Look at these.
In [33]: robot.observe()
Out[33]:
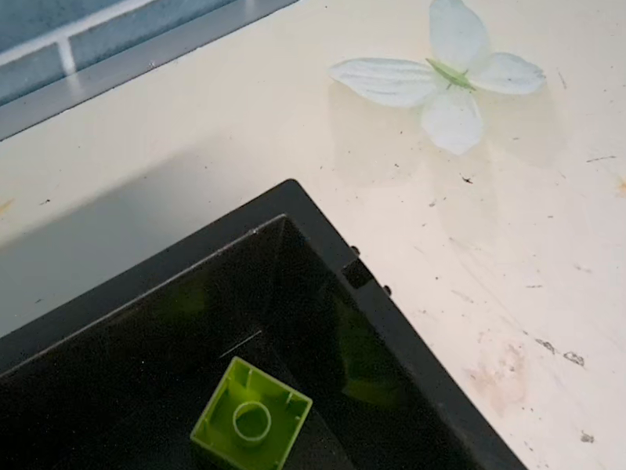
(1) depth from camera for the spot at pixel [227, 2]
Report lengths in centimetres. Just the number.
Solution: 34.4
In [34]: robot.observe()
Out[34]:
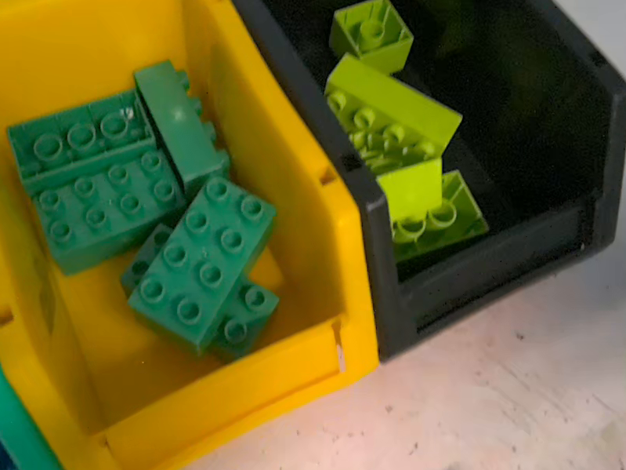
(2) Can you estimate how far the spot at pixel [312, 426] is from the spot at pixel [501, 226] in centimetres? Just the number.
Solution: 13.5
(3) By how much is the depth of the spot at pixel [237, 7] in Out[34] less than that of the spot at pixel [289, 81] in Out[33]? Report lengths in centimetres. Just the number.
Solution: 7.4
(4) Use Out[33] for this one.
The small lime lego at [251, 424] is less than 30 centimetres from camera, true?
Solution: yes
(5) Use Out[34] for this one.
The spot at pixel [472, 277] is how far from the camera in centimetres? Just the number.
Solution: 22.5
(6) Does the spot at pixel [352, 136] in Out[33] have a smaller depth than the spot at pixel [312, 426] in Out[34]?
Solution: no
